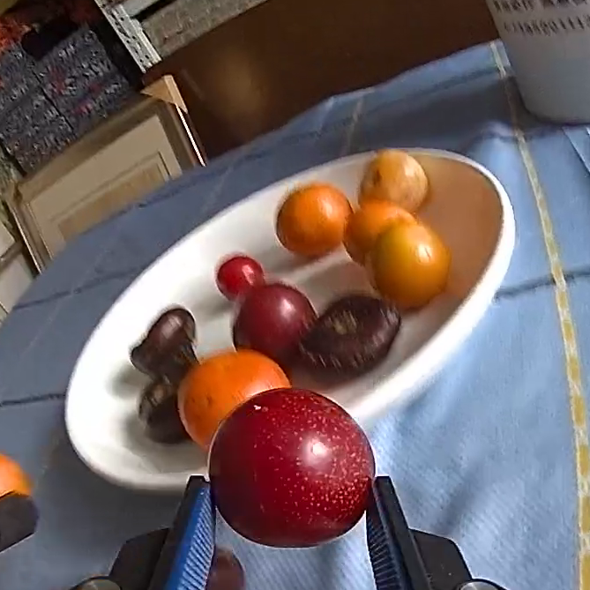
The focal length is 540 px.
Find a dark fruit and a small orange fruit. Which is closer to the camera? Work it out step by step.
Dark fruit: at (290, 460), depth: about 10.9 cm
Small orange fruit: at (408, 261), depth: about 22.6 cm
Compare the depths: 10.9 < 22.6
Closer: dark fruit
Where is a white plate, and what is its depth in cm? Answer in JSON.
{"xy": [466, 205], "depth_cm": 26.3}
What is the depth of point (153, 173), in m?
1.238
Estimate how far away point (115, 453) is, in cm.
24.6
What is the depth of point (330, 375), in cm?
22.3
